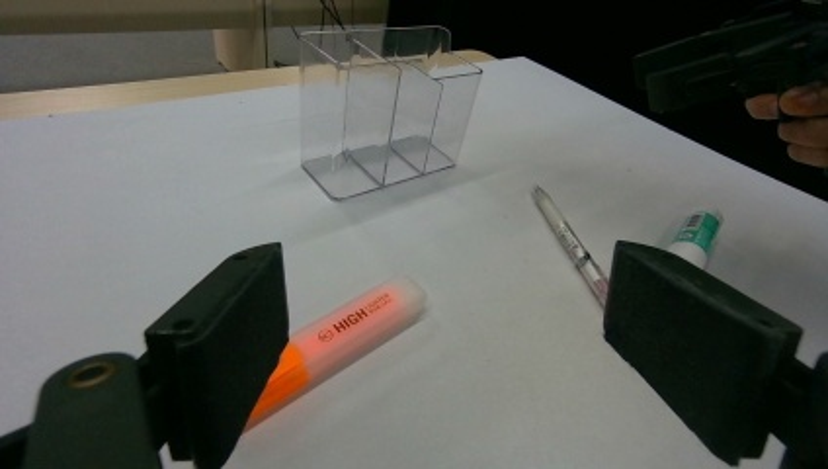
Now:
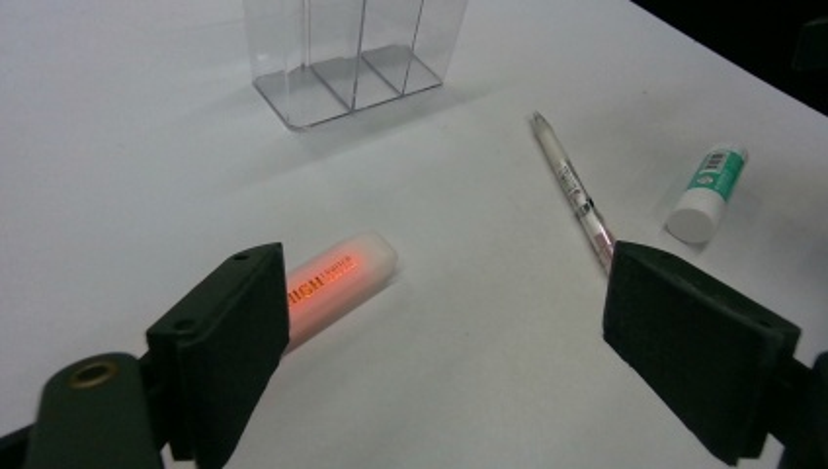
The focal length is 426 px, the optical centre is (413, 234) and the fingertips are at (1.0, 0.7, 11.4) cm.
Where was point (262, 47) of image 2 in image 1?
[312, 138]
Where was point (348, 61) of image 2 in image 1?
[380, 148]
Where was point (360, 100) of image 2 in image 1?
[388, 178]
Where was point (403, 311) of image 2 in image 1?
[431, 342]
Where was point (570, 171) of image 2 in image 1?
[568, 230]
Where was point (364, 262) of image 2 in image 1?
[399, 299]
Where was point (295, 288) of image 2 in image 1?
[345, 317]
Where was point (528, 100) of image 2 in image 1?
[528, 177]
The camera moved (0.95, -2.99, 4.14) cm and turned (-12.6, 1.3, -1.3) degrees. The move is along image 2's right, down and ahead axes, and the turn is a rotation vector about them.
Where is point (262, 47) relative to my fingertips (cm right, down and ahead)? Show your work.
Same point in image 1: (312, 138)
Lens distortion: small
With the camera's turn undone = (312, 138) rotated by (12.6, -1.3, 1.3) degrees = (297, 29)
Parallax in x = 297 - 262 = 35 px
Pixels from centre = 297 - 413 = -116 px
Depth = (focal length * move right - pixels from centre * move ahead) / parallax = (426 * 0.95 - (-116) * 4.14) / 35 = (404.7 - (-480.24)) / 35 = 884.94 / 35 = 25.3 cm
Right of the camera ~ -9.1 cm
Down from the camera ~ -11.2 cm
From the fingertips = (right, down, depth) - fingertips = (-9.1, -11.2, 25.3) - (1.0, 0.7, 11.4) = (-10.1, -11.9, 13.9) cm
Is that point where the fingertips would close? no
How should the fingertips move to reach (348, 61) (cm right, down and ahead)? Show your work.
Same point in image 1: (380, 148)
Lens distortion: small
With the camera's turn undone = (380, 148) rotated by (12.6, -1.3, 1.3) degrees = (371, 43)
Parallax in x = 371 - 348 = 23 px
Pixels from centre = 371 - 413 = -42 px
Depth = (focal length * move right - pixels from centre * move ahead) / parallax = (426 * 0.95 - (-42) * 4.14) / 23 = (404.7 - (-173.88)) / 23 = 578.58 / 23 = 25.2 cm
Right of the camera = (x - centre x) * depth / focal length = (348 - 413) * 25.2 / 426 = -3.8 cm
Down from the camera = (y - centre y) * depth / focal length = (61 - 234) * 25.2 / 426 = -10.2 cm
From the fingertips = (right, down, depth) - fingertips = (-3.8, -10.2, 25.2) - (1.0, 0.7, 11.4) = (-4.8, -10.9, 13.8) cm
Is that point where the fingertips would close? no
